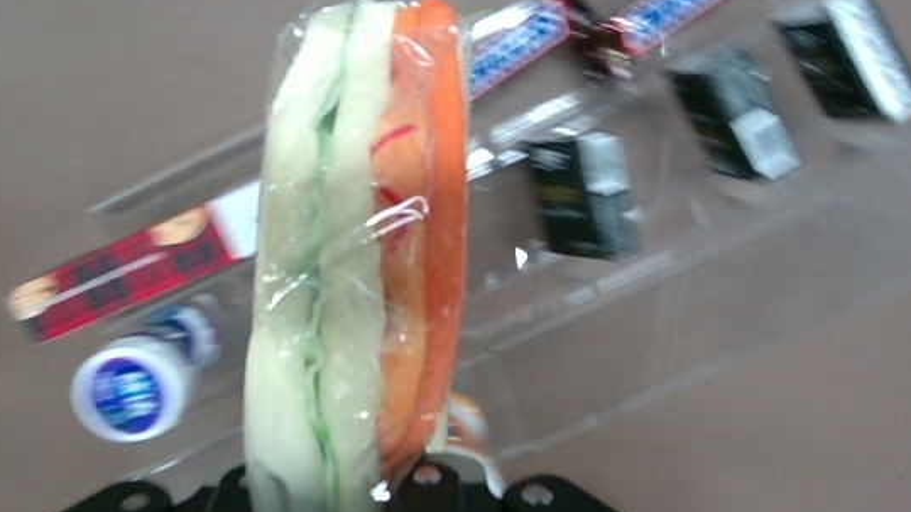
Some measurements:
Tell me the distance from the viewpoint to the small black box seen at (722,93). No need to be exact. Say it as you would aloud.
Thirty-five centimetres.
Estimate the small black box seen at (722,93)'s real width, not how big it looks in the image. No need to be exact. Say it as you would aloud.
Four centimetres.
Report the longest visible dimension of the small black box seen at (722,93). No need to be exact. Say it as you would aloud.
Eight centimetres.
